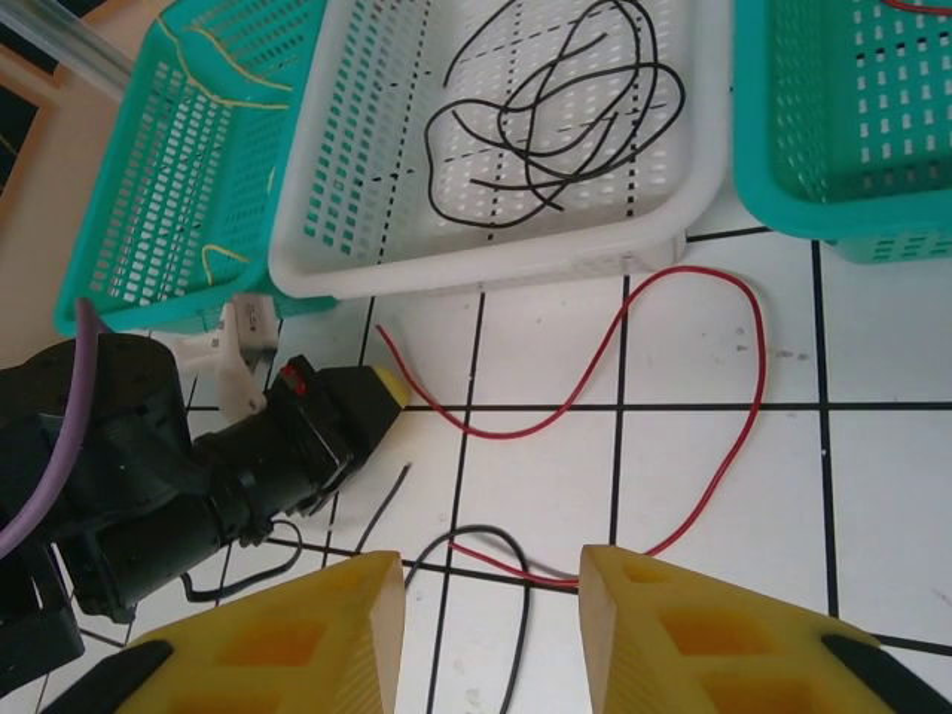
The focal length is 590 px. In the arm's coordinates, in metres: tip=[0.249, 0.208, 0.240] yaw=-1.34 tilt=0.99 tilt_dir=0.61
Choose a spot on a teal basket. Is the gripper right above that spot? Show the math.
Teal basket: at (841, 81)
Where the gripper would land: (730, 607)
Gap right in the image ~ 0.109 m
Gap up in the image ~ 0.264 m
Image right, in the arm's axes = (cos(yaw), sin(yaw)) = (cos(-1.34), sin(-1.34)) = (0.229, -0.973)
Image up, in the arm's axes = (-sin(yaw), cos(yaw)) = (0.973, 0.229)
Move = gap right * image right + gap up * image up = 0.109 * (0.229, -0.973) + 0.264 * (0.973, 0.229) = (0.282, -0.046) m
Target = tip + move = (0.249, 0.208) + (0.282, -0.046) = (0.531, 0.162) m
Distance to move = sqrt(0.282**2 + (-0.046)**2) = 0.286 m
Lined up (within 0.02 m)? 0.286 >= 0.02, so no
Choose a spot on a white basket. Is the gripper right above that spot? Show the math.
White basket: at (359, 231)
Where the gripper would land: (730, 607)
Gap right in the image ~ -0.186 m
Gap up in the image ~ 0.245 m
Image right, in the arm's axes = (cos(yaw), sin(yaw)) = (cos(-1.34), sin(-1.34)) = (0.229, -0.973)
Image up, in the arm's axes = (-sin(yaw), cos(yaw)) = (0.973, 0.229)
Move = gap right * image right + gap up * image up = -0.186 * (0.229, -0.973) + 0.245 * (0.973, 0.229) = (0.196, 0.237) m
Target = tip + move = (0.249, 0.208) + (0.196, 0.237) = (0.445, 0.445) m
Distance to move = sqrt(0.196**2 + 0.237**2) = 0.308 m
Lined up (within 0.02 m)? 0.308 >= 0.02, so no
